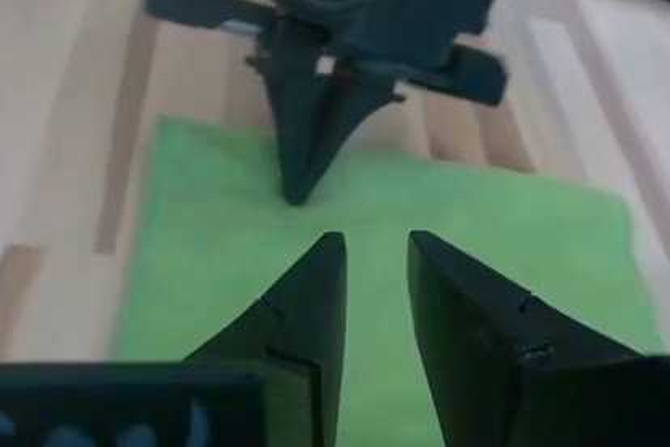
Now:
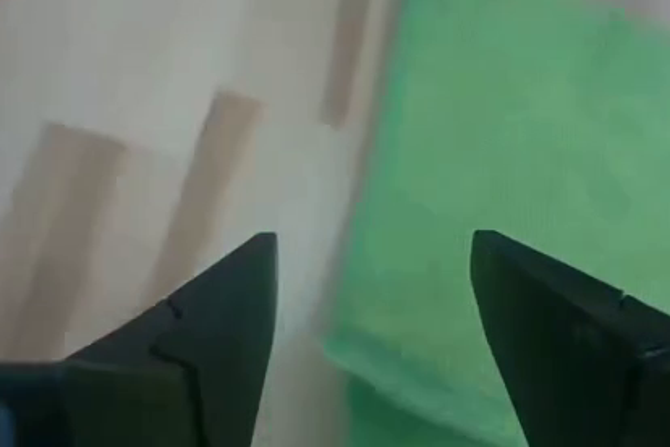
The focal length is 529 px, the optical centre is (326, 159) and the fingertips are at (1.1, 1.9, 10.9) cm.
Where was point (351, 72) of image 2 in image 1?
[118, 214]
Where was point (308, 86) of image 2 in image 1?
[83, 230]
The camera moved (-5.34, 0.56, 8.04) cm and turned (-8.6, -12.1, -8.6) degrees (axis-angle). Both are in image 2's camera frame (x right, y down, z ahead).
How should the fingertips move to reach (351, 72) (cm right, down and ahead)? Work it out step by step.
Match in image 1: (118, 214)
Lens distortion: small
Without the rotation = (118, 214) rotated by (8.6, 12.1, 8.6) degrees = (239, 112)
Shift in x = 239 - 351 = -112 px
Pixels from centre = 239 - 326 = -87 px
Depth = (focal length * move right - pixels from centre * move ahead) / shift = (529 * (-5.34) - (-87) * 8.04) / (-112) = (-2824.86 - (-699.48)) / (-112) = -2125.38 / (-112) = 19.0 cm
Right of the camera = (x - centre x) * depth / focal length = (351 - 326) * 19.0 / 529 = 0.9 cm
Down from the camera = (y - centre y) * depth / focal length = (72 - 159) * 19.0 / 529 = -3.1 cm
Offset = (right, down, depth) - fingertips = (0.9, -3.1, 19.0) - (1.1, 1.9, 10.9) = (-0.2, -5.0, 8.1) cm
Between the fingers? no
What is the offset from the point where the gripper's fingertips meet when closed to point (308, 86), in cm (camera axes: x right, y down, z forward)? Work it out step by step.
Match in image 1: (83, 230)
Lens distortion: small
Without the rotation = (83, 230) rotated by (8.6, 12.1, 8.6) degrees = (207, 122)
Shift in x = 207 - 308 = -101 px
Pixels from centre = 207 - 326 = -119 px
Depth = (focal length * move right - pixels from centre * move ahead) / shift = (529 * (-5.34) - (-119) * 8.04) / (-101) = (-2824.86 - (-956.76)) / (-101) = -1868.1 / (-101) = 18.5 cm
Right of the camera = (x - centre x) * depth / focal length = (308 - 326) * 18.5 / 529 = -0.6 cm
Down from the camera = (y - centre y) * depth / focal length = (86 - 159) * 18.5 / 529 = -2.6 cm
Offset = (right, down, depth) - fingertips = (-0.6, -2.6, 18.5) - (1.1, 1.9, 10.9) = (-1.7, -4.5, 7.6) cm
Between the fingers? no
